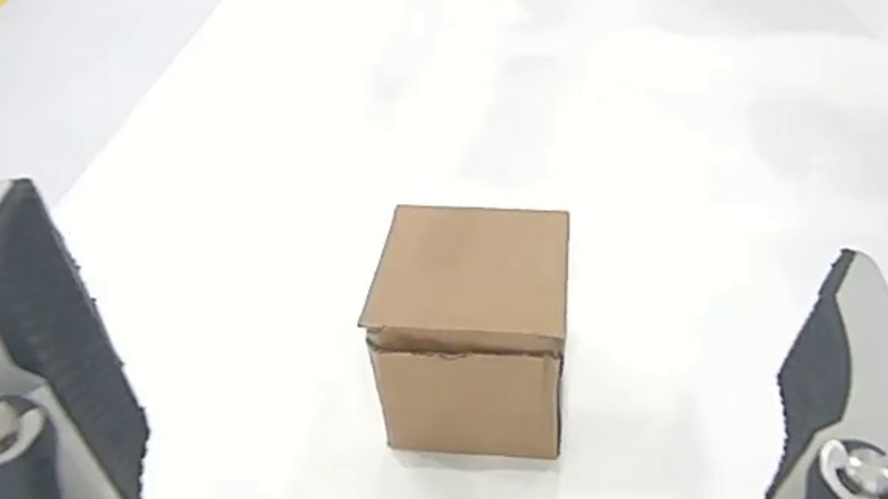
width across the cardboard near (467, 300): 7.8 centimeters
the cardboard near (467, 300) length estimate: 11.1 centimeters
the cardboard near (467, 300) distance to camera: 30.2 centimeters
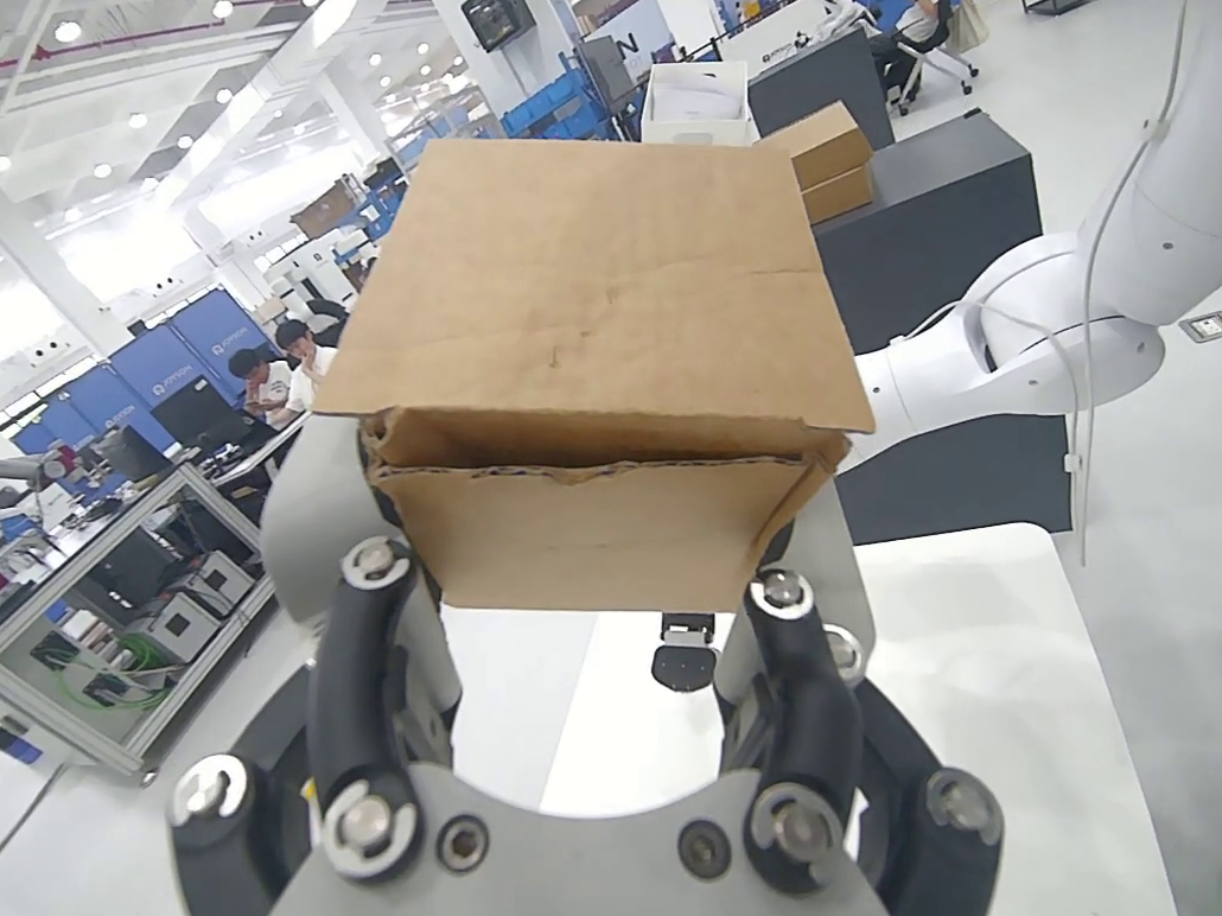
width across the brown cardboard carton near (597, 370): 8.3 centimeters
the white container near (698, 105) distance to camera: 113.7 centimeters
